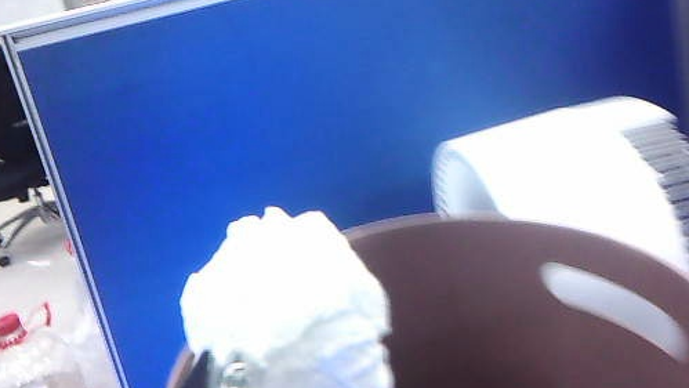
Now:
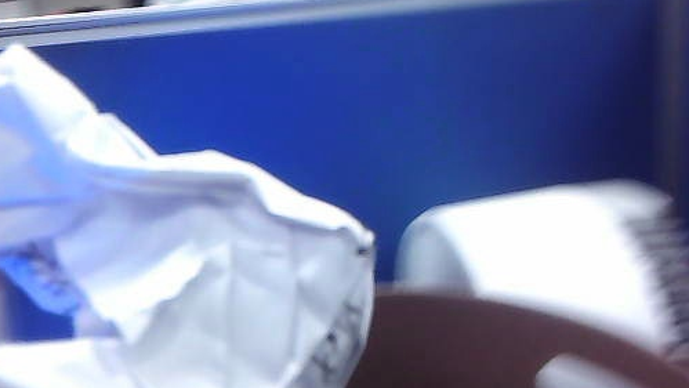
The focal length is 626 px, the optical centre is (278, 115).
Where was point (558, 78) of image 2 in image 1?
out of view
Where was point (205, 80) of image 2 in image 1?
[229, 54]
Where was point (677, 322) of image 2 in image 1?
[683, 222]
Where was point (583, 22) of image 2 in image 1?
out of view
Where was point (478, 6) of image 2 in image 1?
out of view
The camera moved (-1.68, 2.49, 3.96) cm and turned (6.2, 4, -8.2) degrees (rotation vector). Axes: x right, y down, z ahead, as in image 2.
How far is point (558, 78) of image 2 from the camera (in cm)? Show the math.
Match in image 1: out of view, so can't triangulate
Depth ~ 55.0 cm
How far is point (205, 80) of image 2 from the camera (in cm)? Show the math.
Match in image 1: (229, 54)
Lens distortion: small
Without the rotation = (229, 54) rotated by (-6.2, -4, 8.2) degrees = (190, 112)
Shift in y = 112 - 80 = 32 px
Pixels from centre = 112 - 115 = -3 px
Depth = (focal length * move down - pixels from centre * move ahead) / shift = (626 * 2.49 - (-3) * 3.96) / 32 = (1558.74 - (-11.88)) / 32 = 1570.62 / 32 = 49.1 cm
